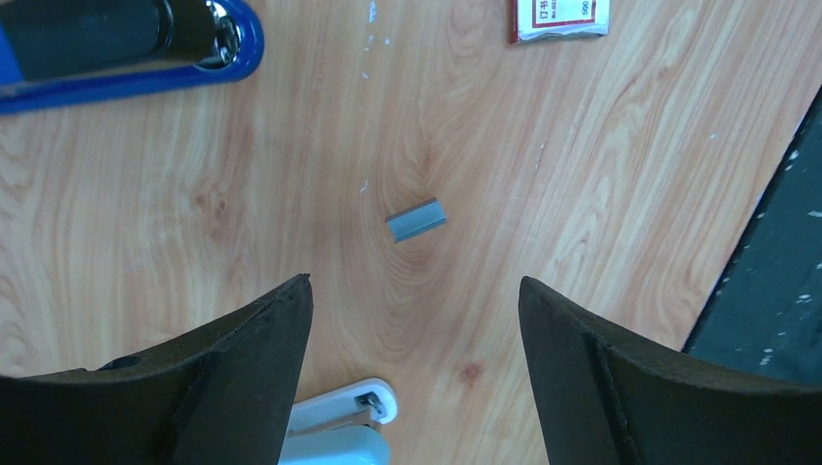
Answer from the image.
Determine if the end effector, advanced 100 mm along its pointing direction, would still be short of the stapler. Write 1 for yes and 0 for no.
0
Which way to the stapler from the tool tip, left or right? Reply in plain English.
I'm going with left.
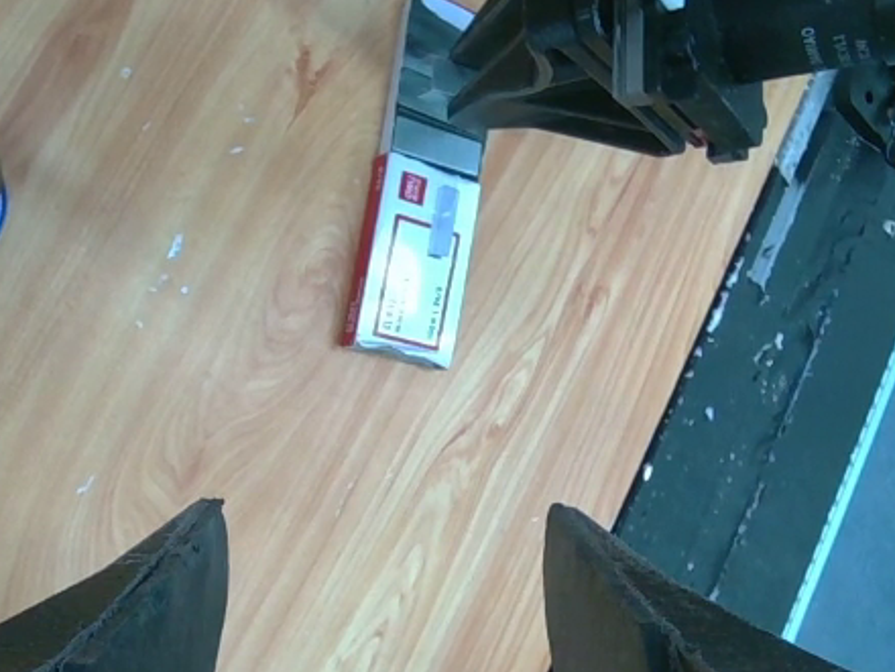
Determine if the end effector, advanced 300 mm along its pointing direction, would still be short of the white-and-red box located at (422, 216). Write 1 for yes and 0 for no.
0
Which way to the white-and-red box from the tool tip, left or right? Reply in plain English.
I'm going with right.
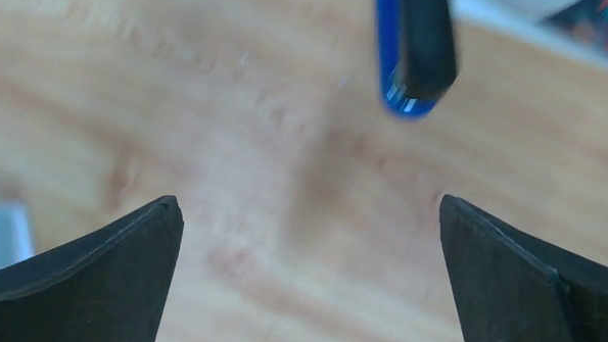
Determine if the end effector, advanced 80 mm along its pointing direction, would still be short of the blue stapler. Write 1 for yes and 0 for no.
1
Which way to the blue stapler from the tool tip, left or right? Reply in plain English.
I'm going with right.
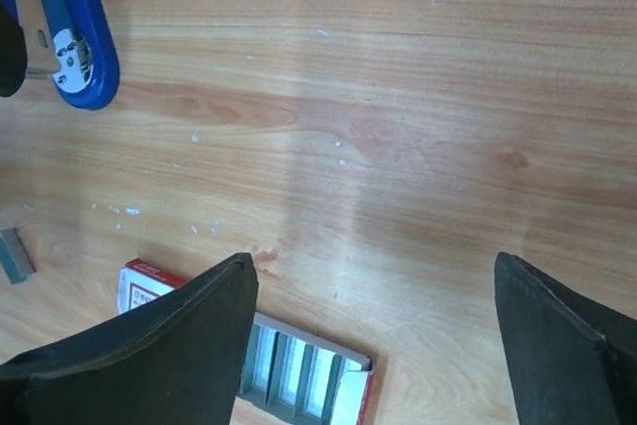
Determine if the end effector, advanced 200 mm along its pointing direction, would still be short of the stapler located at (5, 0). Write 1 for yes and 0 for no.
0
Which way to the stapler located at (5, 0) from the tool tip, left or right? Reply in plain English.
I'm going with left.
